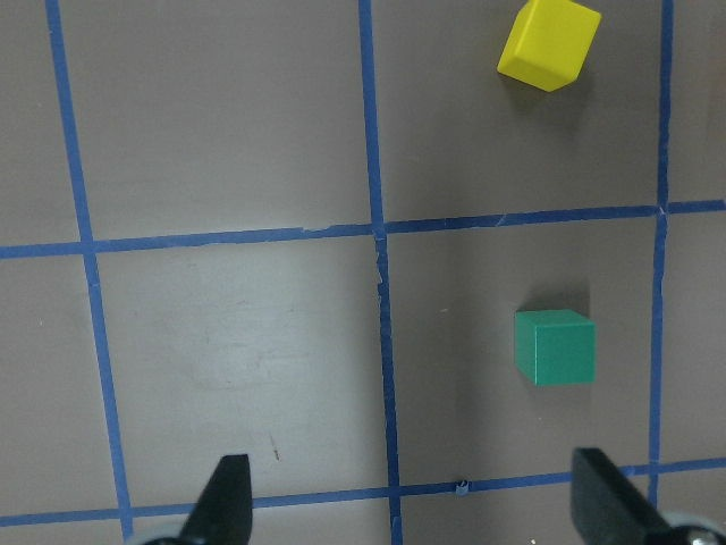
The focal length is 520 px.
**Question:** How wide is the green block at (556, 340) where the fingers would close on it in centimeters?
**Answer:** 6.1cm

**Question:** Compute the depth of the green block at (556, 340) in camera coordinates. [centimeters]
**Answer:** 41.0cm

